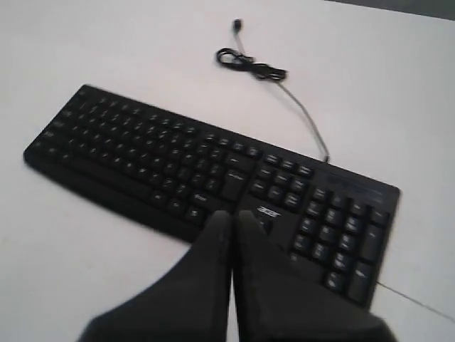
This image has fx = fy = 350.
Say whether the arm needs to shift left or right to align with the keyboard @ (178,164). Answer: Left.
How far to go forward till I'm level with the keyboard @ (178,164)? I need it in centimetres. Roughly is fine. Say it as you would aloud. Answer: Twenty-eight centimetres.
